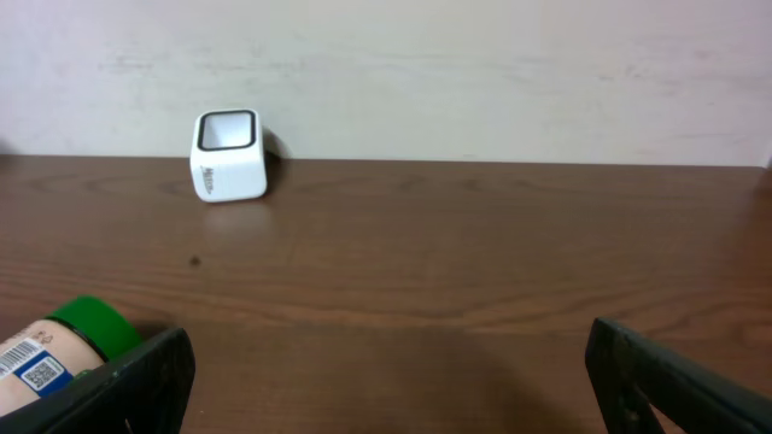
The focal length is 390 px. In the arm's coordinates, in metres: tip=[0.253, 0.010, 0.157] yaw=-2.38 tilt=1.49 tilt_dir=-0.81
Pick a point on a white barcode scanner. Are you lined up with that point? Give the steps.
White barcode scanner: at (226, 151)
Where the gripper would land if it went straight down: below the picture
Offset right in the picture ~ -0.194 m
Offset up in the picture ~ 0.382 m
Picture right, in the arm's axes = (cos(yaw), sin(yaw)) = (cos(-2.38), sin(-2.38)) = (-0.724, -0.690)
Picture up, in the arm's axes = (-sin(yaw), cos(yaw)) = (0.690, -0.724)
Move = offset right * picture right + offset up * picture up = -0.194 * (-0.724, -0.690) + 0.382 * (0.690, -0.724) = (0.404, -0.143) m
Target = tip + move = (0.253, 0.010) + (0.404, -0.143) = (0.657, -0.133) m
Length of the move = sqrt(0.404**2 + (-0.143)**2) = 0.429 m
Lined up (within 0.02 m)? 0.429 >= 0.02, so no
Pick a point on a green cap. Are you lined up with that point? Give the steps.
Green cap: at (87, 314)
Where the gripper would land if it went straight down: below the picture
Offset right in the picture ~ -0.187 m
Offset up in the picture ~ 0.115 m
Picture right, in the arm's axes = (cos(yaw), sin(yaw)) = (cos(-2.38), sin(-2.38)) = (-0.724, -0.690)
Picture up, in the arm's axes = (-sin(yaw), cos(yaw)) = (0.690, -0.724)
Move = offset right * picture right + offset up * picture up = -0.187 * (-0.724, -0.690) + 0.115 * (0.690, -0.724) = (0.215, 0.046) m
Target = tip + move = (0.253, 0.010) + (0.215, 0.046) = (0.468, 0.056) m
Length of the move = sqrt(0.215**2 + 0.046**2) = 0.220 m
Lined up (within 0.02 m)? 0.220 >= 0.02, so no
